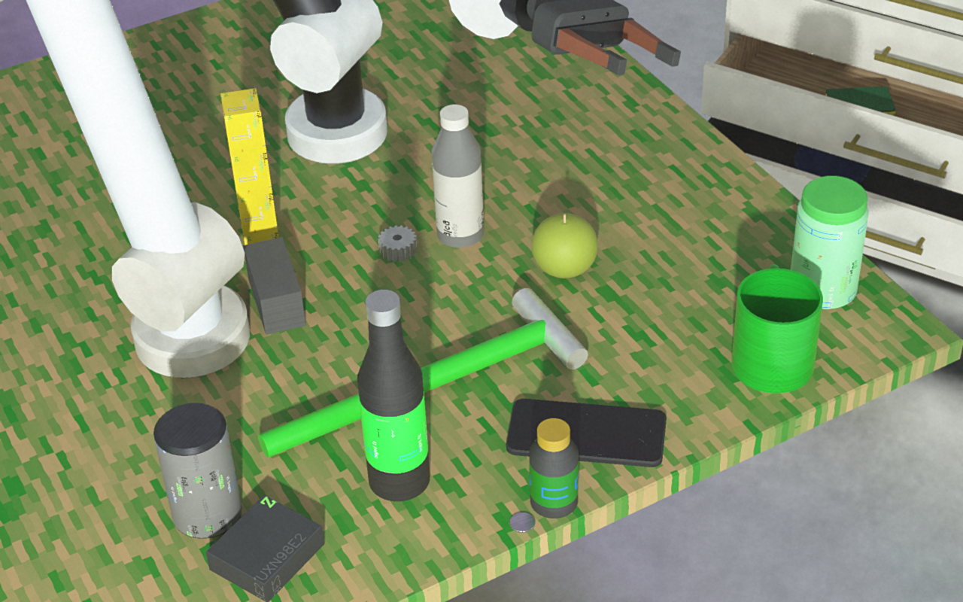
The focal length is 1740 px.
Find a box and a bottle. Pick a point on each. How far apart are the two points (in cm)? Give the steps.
Box: pixel (265, 548), depth ~ 159.2 cm
Bottle: pixel (457, 180), depth ~ 188.2 cm
Offset in the image plane ~ 39.5 cm
Depth offset = 188.2 - 159.2 = 29.0 cm
Straight-line distance = sqrt(offset in the image plane**2 + depth offset**2) = sqrt(39.5**2 + 29.0**2) = 49.0 cm
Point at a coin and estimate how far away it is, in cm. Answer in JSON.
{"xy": [522, 522], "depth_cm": 163.9}
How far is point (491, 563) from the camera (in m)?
1.612
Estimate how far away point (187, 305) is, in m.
1.730
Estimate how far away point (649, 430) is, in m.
1.713
